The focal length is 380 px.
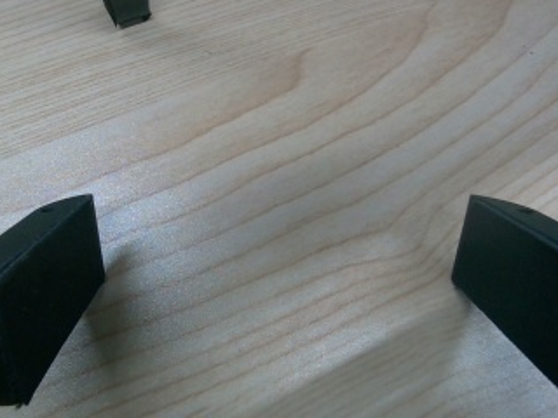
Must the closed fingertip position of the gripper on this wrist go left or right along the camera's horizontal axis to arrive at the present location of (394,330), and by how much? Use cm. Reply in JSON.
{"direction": "right", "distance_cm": 3.5}

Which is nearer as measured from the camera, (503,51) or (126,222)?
(126,222)

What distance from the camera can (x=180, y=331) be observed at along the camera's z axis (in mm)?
111

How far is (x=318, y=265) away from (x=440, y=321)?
40 mm

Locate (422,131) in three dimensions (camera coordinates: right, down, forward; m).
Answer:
(0.056, -0.030, 0.153)

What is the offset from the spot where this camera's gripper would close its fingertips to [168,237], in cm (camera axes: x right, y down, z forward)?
(-3.6, 0.2, 0.9)

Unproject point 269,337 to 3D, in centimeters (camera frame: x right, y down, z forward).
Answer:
(-0.3, 3.8, 11.4)

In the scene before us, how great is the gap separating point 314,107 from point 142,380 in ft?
0.379

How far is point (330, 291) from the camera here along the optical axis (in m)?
0.121

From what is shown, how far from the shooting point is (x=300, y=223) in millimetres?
131

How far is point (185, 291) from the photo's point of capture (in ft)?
0.382

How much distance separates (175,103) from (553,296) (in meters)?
0.130

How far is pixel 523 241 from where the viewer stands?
7.9 cm

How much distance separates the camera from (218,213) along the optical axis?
129 millimetres

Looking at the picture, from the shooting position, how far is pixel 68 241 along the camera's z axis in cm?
7.7

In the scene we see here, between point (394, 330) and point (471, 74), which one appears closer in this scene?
point (394, 330)

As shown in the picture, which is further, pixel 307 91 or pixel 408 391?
pixel 307 91

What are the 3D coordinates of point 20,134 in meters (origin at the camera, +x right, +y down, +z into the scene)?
(-0.098, -0.028, 0.134)

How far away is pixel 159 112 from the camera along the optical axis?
0.472ft

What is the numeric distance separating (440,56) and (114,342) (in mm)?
171

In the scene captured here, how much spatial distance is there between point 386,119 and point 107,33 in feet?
0.408

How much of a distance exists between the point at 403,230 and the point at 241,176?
59 mm

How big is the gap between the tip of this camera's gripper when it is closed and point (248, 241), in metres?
0.016

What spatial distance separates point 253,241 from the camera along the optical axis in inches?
4.95

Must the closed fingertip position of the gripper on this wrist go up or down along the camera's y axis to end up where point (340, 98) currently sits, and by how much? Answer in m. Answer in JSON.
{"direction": "up", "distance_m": 0.053}
